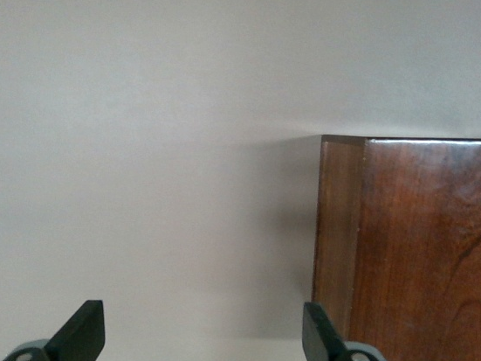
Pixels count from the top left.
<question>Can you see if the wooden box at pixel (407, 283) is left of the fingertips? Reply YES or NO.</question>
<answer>NO.</answer>
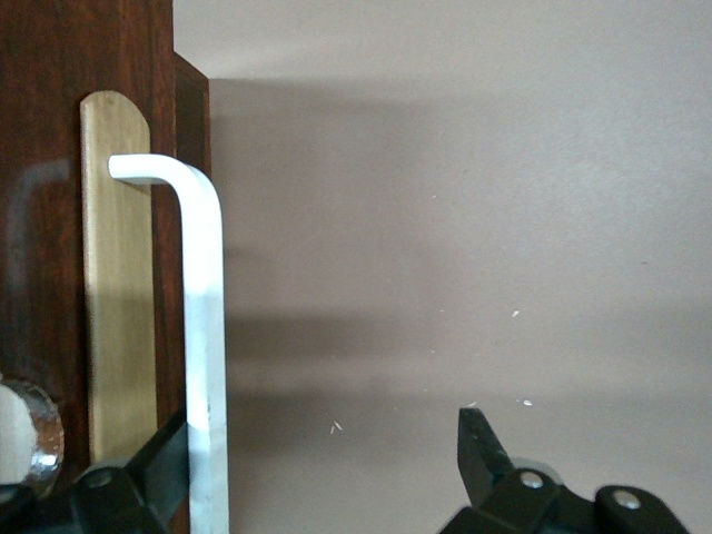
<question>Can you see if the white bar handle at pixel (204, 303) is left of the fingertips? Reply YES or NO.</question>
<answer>YES.</answer>
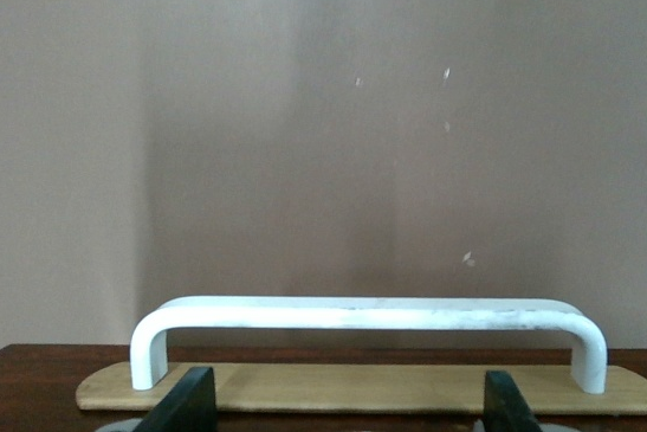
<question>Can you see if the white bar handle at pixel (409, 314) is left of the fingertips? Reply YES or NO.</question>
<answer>NO.</answer>
